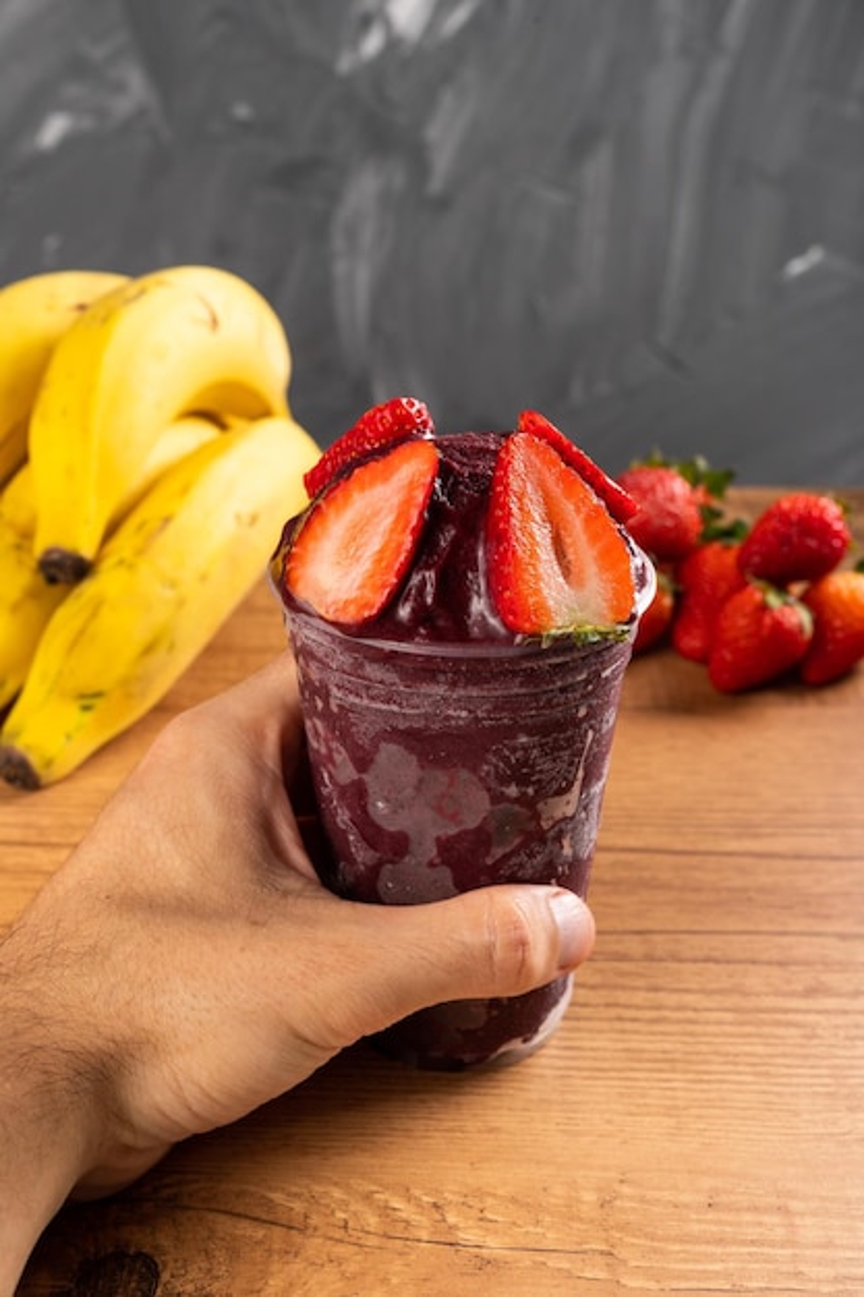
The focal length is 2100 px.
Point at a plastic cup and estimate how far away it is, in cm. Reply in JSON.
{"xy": [456, 792], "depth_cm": 49.4}
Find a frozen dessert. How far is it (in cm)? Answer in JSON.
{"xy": [458, 678], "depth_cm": 47.2}
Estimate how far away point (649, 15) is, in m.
0.972
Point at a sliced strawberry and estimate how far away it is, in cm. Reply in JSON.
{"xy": [552, 545], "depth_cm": 47.3}
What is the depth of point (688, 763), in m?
0.687
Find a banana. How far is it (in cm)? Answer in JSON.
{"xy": [141, 394], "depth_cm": 69.4}
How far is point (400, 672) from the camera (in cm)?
47.6
